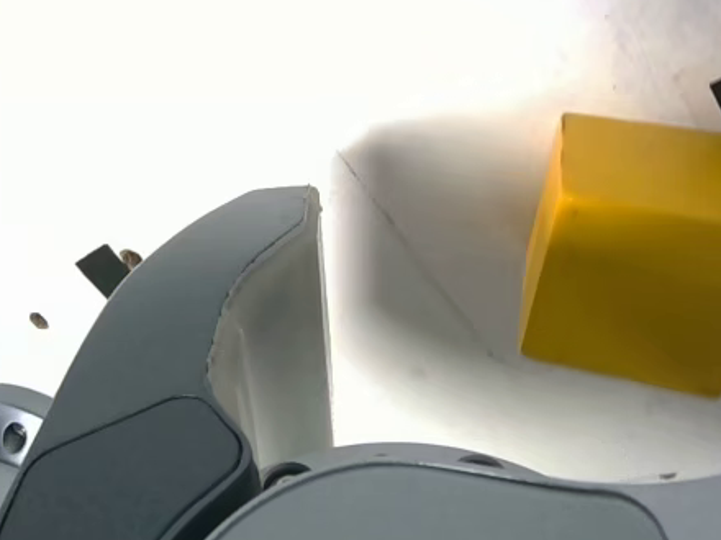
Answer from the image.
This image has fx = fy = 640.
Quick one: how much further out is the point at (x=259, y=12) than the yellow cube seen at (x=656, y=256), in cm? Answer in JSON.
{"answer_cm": 3.6}
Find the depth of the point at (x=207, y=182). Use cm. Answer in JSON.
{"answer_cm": 18.5}
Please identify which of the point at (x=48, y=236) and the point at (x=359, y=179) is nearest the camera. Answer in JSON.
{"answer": "point at (x=359, y=179)"}
